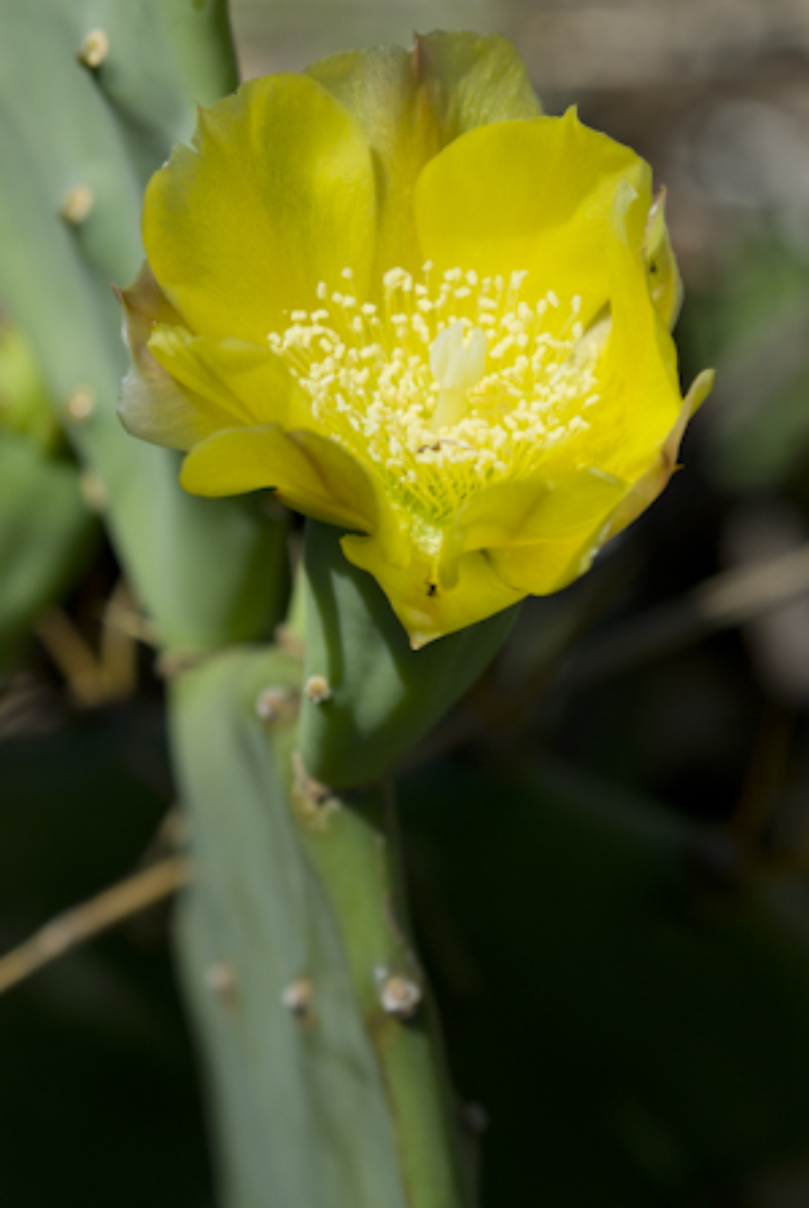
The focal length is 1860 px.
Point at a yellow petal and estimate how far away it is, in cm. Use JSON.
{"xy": [632, 376], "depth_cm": 21.4}
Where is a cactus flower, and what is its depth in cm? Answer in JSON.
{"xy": [413, 322], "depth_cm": 23.5}
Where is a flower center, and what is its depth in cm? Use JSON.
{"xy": [443, 381], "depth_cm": 22.6}
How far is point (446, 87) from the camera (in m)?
0.22
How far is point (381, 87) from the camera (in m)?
0.22
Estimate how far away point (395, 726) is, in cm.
22.9
